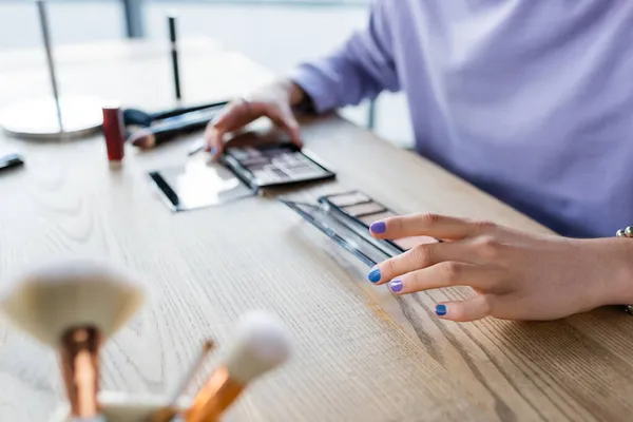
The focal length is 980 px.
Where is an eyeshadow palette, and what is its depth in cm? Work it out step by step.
Position in the image: (355, 225)
Endpoints: (281, 199), (435, 242)
Size in pixels = sqrt((435 - 281)**2 + (242 - 199)**2) = 160 px
True size ~ 13.6 cm
Depth = focal length * true size / size in pixels = 980 * 13.6 / 160 = 83.3 cm
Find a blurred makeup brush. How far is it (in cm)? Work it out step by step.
Position in the image: (171, 128)
Endpoints: (129, 142), (217, 112)
Size in pixels = sqrt((217 - 129)**2 + (142 - 112)**2) = 93 px
True size ~ 9.7 cm
Depth = focal length * true size / size in pixels = 980 * 9.7 / 93 = 102.2 cm
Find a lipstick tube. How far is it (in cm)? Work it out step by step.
Position in the image: (114, 134)
Endpoints: (112, 107), (116, 166)
Size in pixels = sqrt((116 - 112)**2 + (166 - 107)**2) = 59 px
True size ~ 5.7 cm
Depth = focal length * true size / size in pixels = 980 * 5.7 / 59 = 94.7 cm
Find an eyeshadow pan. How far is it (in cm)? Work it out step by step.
Position in the image: (364, 209)
Endpoints: (343, 209), (384, 208)
Size in pixels = sqrt((384 - 343)**2 + (209 - 208)**2) = 41 px
True size ~ 3.6 cm
Depth = focal length * true size / size in pixels = 980 * 3.6 / 41 = 86.0 cm
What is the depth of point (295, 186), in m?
0.91
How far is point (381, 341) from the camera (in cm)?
70.1
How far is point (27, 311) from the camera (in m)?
0.51
